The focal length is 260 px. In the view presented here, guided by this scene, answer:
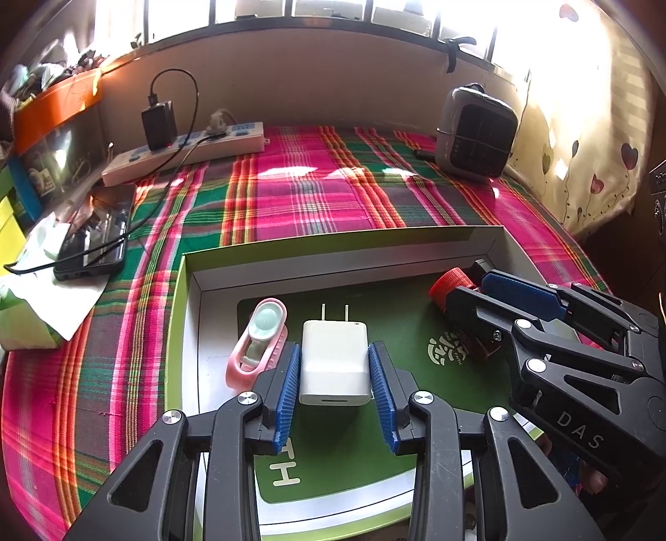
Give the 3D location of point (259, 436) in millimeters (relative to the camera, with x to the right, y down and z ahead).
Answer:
(-22, 47, 65)

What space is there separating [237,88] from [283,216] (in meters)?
0.340

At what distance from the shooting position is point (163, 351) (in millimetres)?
127

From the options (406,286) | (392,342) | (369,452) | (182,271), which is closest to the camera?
(369,452)

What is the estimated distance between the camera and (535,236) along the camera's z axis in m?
0.248

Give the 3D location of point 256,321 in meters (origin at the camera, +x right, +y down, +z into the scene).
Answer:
(-0.037, 0.019, 0.120)

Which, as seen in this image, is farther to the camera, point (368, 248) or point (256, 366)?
point (368, 248)

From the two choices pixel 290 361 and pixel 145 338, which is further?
pixel 145 338

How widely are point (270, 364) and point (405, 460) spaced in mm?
82

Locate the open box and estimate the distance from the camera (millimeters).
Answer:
[190, 275], 135 millimeters

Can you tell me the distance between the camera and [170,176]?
257 millimetres

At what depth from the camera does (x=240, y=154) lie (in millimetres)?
294

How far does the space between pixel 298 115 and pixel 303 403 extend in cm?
46.6

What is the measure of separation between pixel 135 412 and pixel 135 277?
0.105m

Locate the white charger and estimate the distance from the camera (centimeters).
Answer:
[335,366], 10.8 centimeters

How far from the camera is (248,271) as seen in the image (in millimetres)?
150

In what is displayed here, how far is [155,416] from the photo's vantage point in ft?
0.332

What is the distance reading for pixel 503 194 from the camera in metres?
0.311

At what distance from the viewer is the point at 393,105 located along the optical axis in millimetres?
398
